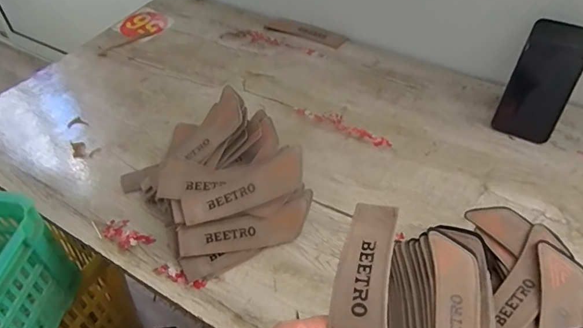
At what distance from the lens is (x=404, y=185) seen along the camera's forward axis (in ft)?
2.02

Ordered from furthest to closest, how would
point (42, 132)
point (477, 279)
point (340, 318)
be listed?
1. point (42, 132)
2. point (477, 279)
3. point (340, 318)

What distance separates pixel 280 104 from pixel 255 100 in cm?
4.6

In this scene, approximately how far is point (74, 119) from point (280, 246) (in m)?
0.43

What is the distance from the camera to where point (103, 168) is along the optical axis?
25.70 inches

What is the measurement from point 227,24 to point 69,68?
0.33 m

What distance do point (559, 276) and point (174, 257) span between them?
0.43 meters

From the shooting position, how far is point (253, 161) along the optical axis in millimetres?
578

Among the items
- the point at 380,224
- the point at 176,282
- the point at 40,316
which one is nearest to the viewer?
the point at 380,224

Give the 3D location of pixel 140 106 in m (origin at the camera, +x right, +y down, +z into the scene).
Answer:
(-0.266, -0.102, 0.753)

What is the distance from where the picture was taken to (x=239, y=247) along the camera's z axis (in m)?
0.54

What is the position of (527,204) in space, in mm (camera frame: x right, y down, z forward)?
(320, 55, 595)

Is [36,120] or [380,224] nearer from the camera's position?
[380,224]

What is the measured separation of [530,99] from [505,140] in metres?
0.07

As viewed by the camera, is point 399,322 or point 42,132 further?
point 42,132

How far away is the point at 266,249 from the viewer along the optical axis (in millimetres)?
543

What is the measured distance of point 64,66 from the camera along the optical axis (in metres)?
0.83

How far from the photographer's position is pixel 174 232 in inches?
20.83

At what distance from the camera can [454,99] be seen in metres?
0.76

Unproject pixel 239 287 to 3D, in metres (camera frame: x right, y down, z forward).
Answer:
(-0.062, 0.147, 0.510)

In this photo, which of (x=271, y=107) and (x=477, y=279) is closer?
(x=477, y=279)

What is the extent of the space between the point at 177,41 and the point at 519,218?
0.72 m

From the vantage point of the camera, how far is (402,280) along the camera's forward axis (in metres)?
0.47
